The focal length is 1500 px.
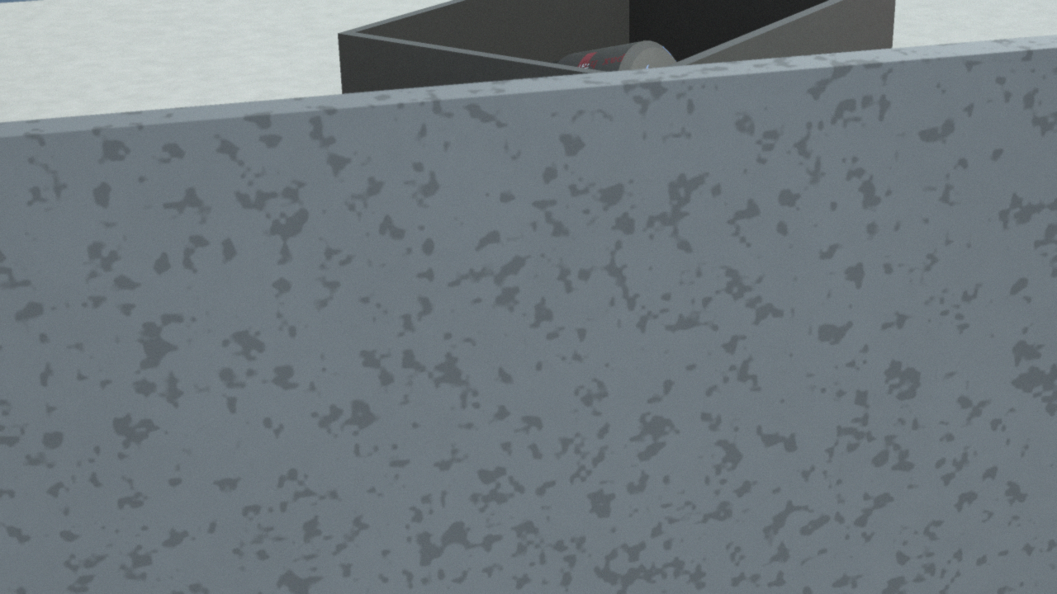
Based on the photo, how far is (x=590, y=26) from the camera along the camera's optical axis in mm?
1323

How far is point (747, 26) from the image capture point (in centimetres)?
130.0

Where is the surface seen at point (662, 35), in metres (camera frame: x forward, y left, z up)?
(1.355, -0.121, 0.236)

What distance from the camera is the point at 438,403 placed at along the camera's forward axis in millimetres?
605

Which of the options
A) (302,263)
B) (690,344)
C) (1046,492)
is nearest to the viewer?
(302,263)

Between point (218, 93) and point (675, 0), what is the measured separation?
2948 millimetres

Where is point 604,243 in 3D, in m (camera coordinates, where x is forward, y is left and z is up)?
(0.595, -0.030, 0.021)

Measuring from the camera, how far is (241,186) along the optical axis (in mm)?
552

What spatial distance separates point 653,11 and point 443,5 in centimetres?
26.5

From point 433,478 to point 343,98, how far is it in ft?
0.529

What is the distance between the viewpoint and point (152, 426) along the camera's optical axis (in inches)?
22.84

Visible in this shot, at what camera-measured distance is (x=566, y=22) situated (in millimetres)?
1291

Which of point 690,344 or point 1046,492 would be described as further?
point 1046,492

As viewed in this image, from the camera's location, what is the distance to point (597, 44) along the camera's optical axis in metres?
1.337

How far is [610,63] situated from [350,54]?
0.671 ft

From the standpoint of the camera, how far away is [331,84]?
4162 millimetres

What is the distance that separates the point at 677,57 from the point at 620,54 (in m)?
0.212

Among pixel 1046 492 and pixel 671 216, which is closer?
pixel 671 216

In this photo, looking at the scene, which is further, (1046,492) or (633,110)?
(1046,492)

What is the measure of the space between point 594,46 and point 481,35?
0.548ft

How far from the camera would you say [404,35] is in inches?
44.26

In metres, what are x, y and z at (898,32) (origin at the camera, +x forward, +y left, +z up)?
(4.569, -1.125, 0.804)

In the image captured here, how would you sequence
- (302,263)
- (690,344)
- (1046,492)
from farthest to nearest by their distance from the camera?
(1046,492) → (690,344) → (302,263)
